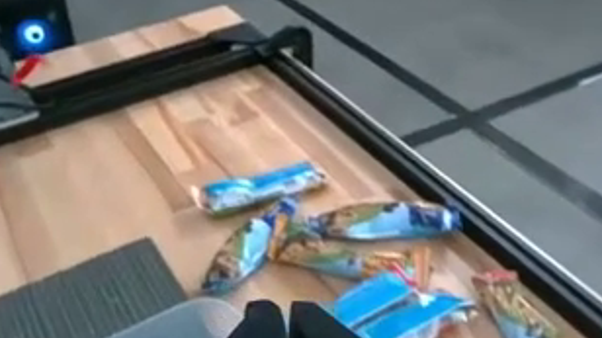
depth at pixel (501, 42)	274.3 cm
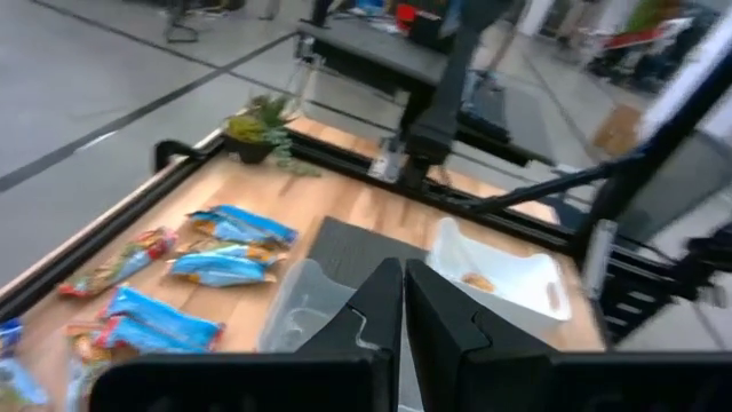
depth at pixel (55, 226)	143.1 cm
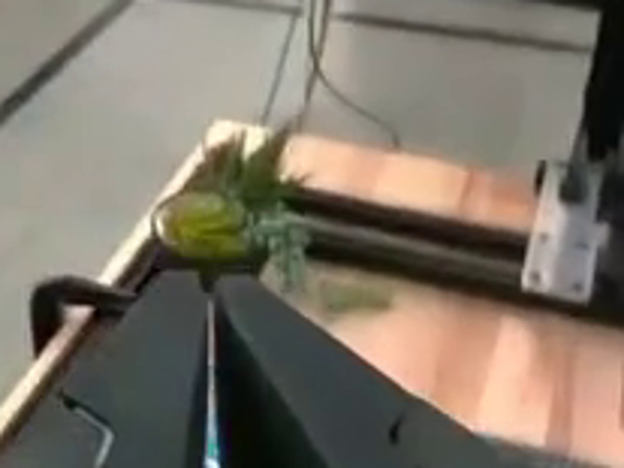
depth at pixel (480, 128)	260.8 cm
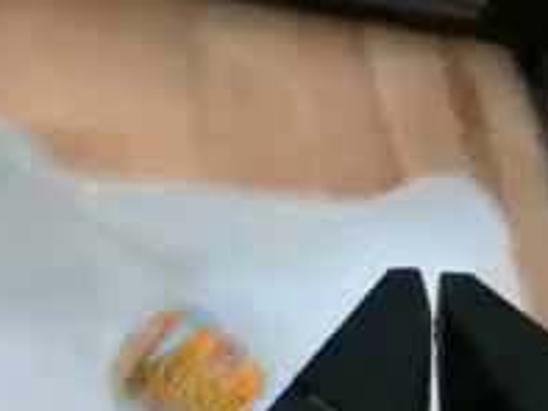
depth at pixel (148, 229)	31.2 cm
